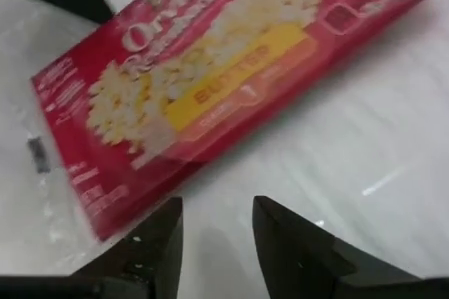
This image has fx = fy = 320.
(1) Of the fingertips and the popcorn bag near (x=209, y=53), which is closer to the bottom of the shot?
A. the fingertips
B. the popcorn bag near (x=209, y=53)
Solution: A.
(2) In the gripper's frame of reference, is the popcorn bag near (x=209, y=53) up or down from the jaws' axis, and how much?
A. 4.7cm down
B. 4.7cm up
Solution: B.
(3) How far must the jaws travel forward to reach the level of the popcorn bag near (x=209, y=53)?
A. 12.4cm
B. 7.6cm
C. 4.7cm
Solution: C.
